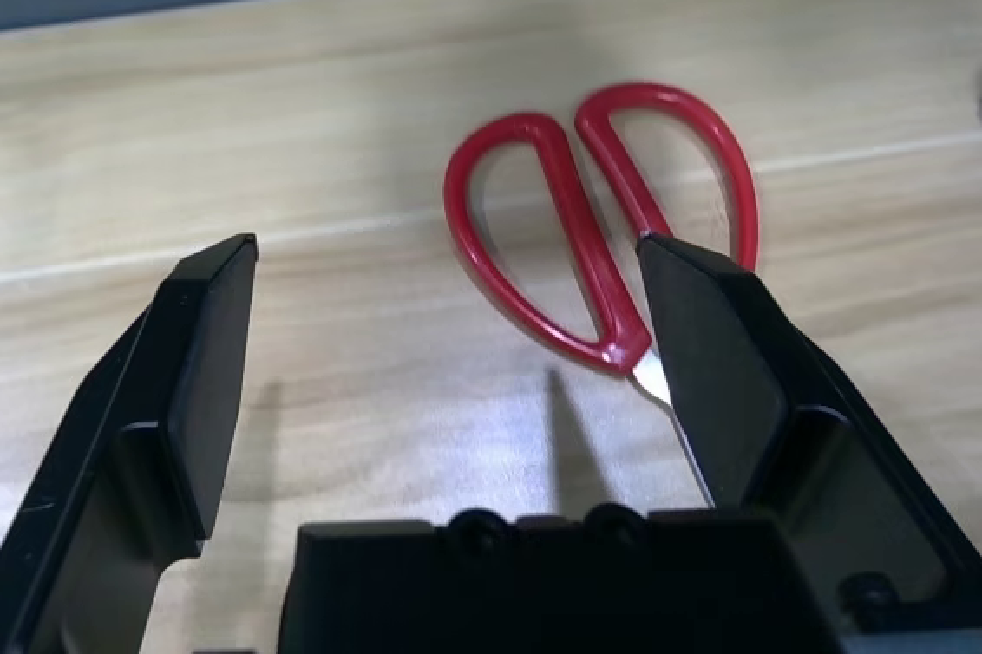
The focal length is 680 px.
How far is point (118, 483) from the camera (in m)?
0.078
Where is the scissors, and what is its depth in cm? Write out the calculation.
Location: (621, 349)
Opposite edges: (493, 301), (609, 252)
Size in the image = sqrt((609 - 493)**2 + (301 - 252)**2) = 126 px
Actual size ~ 3.7 cm
Depth = focal length * actual size / size in the image = 680 * 3.7 / 126 = 20.0 cm
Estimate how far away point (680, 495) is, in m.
0.171
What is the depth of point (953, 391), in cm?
18.2
